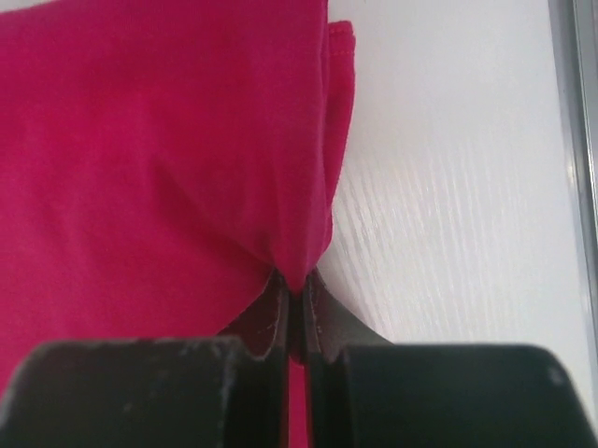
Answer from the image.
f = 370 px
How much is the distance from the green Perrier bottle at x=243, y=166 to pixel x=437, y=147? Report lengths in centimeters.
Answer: I don't see a green Perrier bottle.
Do you have the cloth in sight? True or false?
Answer: True.
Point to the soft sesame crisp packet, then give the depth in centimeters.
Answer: I don't see any soft sesame crisp packet in this image.
